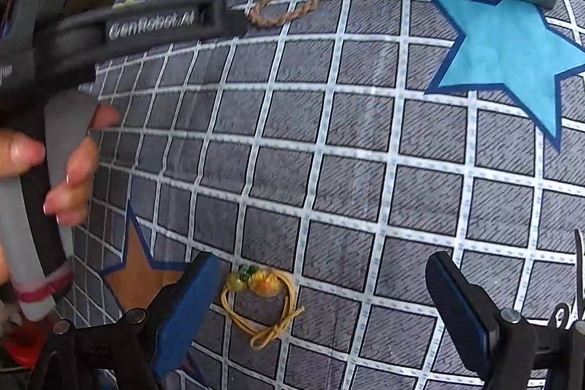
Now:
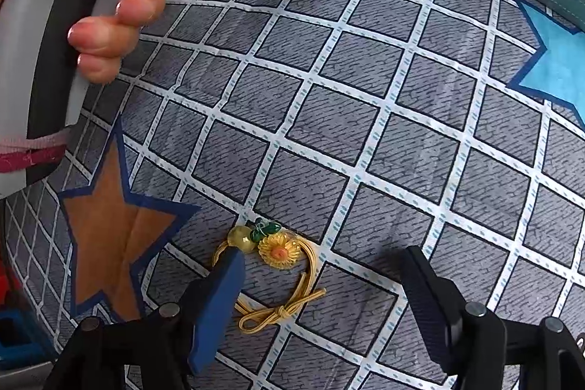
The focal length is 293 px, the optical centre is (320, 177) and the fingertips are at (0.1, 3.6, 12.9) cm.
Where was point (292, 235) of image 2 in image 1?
[269, 270]
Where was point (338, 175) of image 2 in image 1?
[292, 217]
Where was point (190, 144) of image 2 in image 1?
[186, 215]
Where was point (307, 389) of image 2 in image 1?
[314, 385]
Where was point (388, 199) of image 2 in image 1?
[334, 228]
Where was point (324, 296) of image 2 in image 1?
[305, 311]
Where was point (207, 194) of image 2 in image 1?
[207, 251]
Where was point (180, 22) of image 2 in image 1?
[152, 112]
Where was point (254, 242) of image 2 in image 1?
[244, 282]
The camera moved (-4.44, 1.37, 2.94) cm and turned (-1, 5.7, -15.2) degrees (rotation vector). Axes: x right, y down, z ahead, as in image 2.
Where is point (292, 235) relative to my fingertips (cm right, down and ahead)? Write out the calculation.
Same point in image 1: (269, 270)
Lens distortion: small
Without the rotation = (269, 270) rotated by (1, -5.7, 15.2) degrees = (216, 246)
Shift in x = 216 - 292 = -76 px
Pixels from centre = 216 - 320 = -104 px
Depth = (focal length · move right - pixels from centre · move ahead) / shift = (293 · (-4.44) - (-104) · 2.94) / (-76) = (-1300.92 - (-305.76)) / (-76) = -995.16 / (-76) = 13.1 cm
Right of the camera = (x - centre x) · depth / focal length = (292 - 320) · 13.1 / 293 = -1.3 cm
Down from the camera = (y - centre y) · depth / focal length = (235 - 177) · 13.1 / 293 = 2.6 cm
From the fingertips = (right, down, depth) - fingertips = (-1.3, 2.6, 13.1) - (0.1, 3.6, 12.9) = (-1.4, -1.0, 0.2) cm
Between the fingers? yes
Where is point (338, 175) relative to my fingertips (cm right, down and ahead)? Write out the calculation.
Same point in image 1: (292, 217)
Lens distortion: small
Without the rotation = (292, 217) rotated by (1, -5.7, 15.2) degrees = (254, 200)
Shift in x = 254 - 338 = -84 px
Pixels from centre = 254 - 320 = -66 px
Depth = (focal length · move right - pixels from centre · move ahead) / shift = (293 · (-4.44) - (-66) · 2.94) / (-84) = (-1300.92 - (-194.04)) / (-84) = -1106.88 / (-84) = 13.2 cm
Right of the camera = (x - centre x) · depth / focal length = (338 - 320) · 13.2 / 293 = 0.8 cm
Down from the camera = (y - centre y) · depth / focal length = (175 - 177) · 13.2 / 293 = -0.1 cm
From the fingertips = (right, down, depth) - fingertips = (0.8, -0.1, 13.2) - (0.1, 3.6, 12.9) = (0.7, -3.7, 0.3) cm
Between the fingers? no
